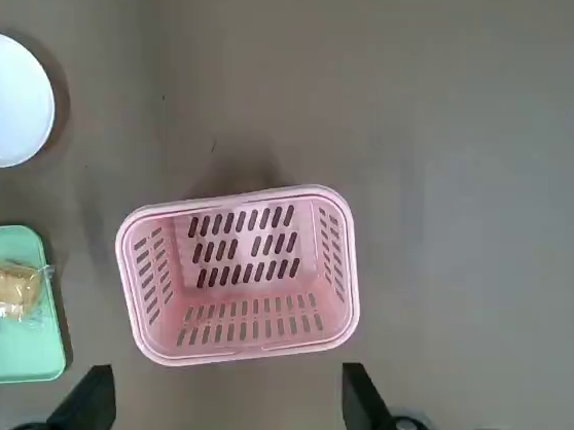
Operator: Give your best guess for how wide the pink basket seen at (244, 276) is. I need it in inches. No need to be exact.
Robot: 11
